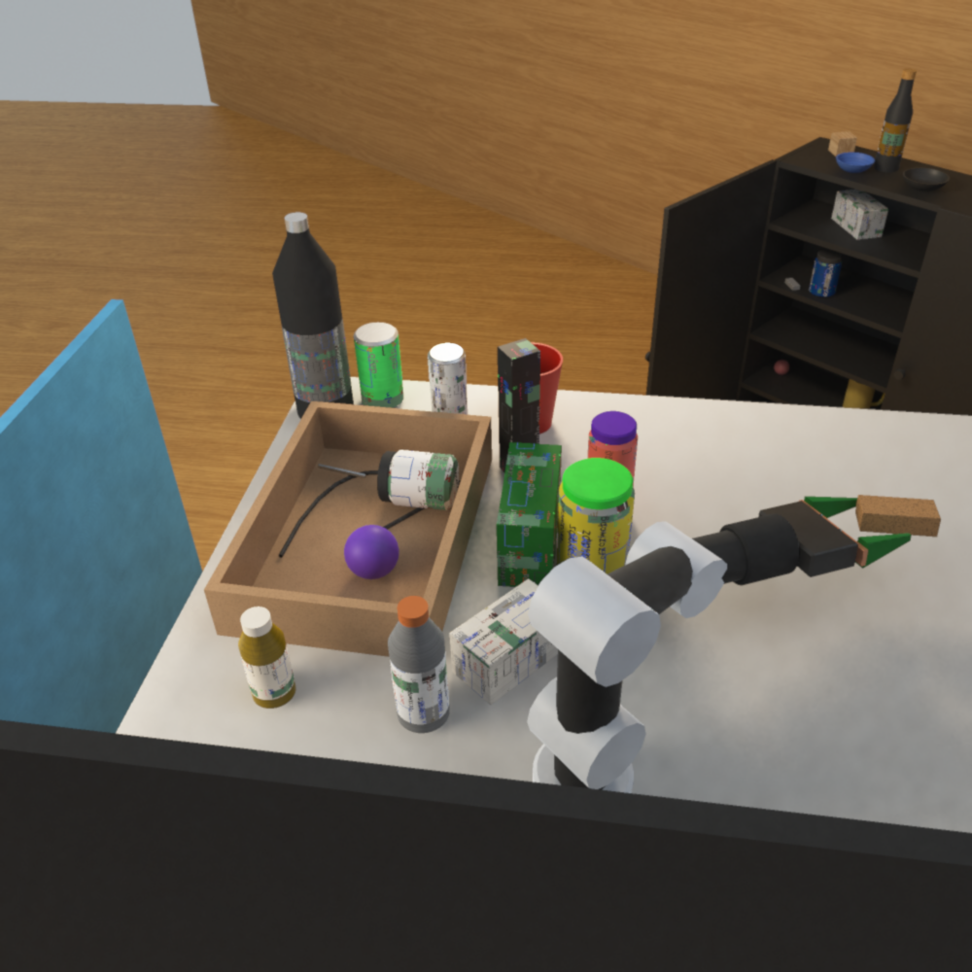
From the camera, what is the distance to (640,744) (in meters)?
0.880

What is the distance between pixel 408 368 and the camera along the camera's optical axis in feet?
10.776

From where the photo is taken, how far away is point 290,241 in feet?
4.223

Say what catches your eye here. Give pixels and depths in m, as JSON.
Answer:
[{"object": "box", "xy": [518, 396], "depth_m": 1.241}]

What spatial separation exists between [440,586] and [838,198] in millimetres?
1924

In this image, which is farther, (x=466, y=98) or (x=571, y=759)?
(x=466, y=98)

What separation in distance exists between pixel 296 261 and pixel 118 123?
4766 millimetres

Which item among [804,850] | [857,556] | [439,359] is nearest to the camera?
[804,850]

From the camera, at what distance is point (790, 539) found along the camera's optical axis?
3.426 feet

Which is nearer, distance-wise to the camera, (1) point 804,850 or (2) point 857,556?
(1) point 804,850

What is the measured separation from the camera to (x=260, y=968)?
723 millimetres

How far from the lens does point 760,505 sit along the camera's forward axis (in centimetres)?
127.4

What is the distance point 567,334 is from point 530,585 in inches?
96.96

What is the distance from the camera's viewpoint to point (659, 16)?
324.6 cm

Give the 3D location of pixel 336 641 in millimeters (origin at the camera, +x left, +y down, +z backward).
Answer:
(170, 176, -1085)

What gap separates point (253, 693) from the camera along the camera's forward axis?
1027mm

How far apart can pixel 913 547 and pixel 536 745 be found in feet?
1.857

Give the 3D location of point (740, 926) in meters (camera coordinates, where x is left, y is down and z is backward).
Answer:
(-0.154, 0.268, -0.579)
